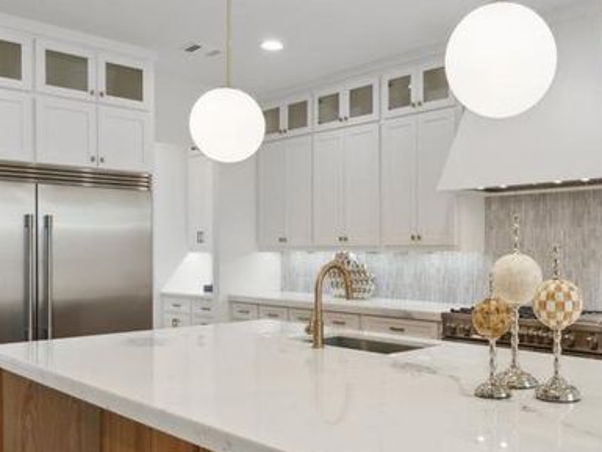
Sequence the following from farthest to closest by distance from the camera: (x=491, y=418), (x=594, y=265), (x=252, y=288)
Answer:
(x=252, y=288) → (x=594, y=265) → (x=491, y=418)

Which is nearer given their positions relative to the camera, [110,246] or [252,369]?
[252,369]

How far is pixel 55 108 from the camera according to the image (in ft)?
15.1

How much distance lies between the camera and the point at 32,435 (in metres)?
2.91

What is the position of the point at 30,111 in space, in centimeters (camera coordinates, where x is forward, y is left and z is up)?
(449, 162, 69)

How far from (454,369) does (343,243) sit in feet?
10.7

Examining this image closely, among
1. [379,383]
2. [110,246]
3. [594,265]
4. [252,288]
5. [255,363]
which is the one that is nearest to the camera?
[379,383]

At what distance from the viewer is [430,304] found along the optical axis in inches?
190

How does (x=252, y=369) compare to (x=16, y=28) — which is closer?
(x=252, y=369)

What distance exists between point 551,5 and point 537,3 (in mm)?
90

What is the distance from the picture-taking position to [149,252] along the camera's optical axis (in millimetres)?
4942

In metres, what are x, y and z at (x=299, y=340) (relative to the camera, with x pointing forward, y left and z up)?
(2.78, -0.01, -0.47)

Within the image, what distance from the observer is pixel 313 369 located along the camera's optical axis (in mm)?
2109

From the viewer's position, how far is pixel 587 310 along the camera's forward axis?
3.87m

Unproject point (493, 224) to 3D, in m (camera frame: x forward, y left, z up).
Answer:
(4.53, -1.33, 0.01)

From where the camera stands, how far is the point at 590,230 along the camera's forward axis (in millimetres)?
3932

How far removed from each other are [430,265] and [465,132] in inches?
49.5

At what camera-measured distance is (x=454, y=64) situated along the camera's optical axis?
1.71 m

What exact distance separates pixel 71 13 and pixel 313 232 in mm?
2327

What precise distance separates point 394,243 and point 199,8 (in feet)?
6.60

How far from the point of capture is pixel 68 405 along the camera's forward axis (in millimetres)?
2959

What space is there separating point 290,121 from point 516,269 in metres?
4.51
